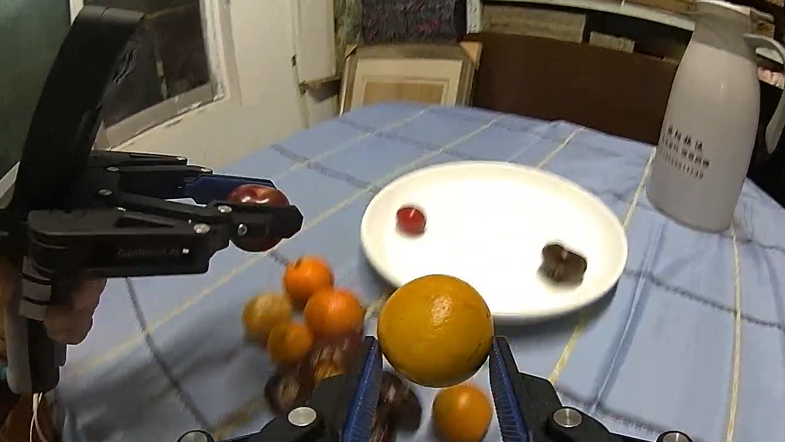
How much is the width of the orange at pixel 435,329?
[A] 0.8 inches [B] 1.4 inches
[B]
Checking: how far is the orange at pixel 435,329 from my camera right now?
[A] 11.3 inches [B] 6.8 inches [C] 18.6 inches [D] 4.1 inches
[D]
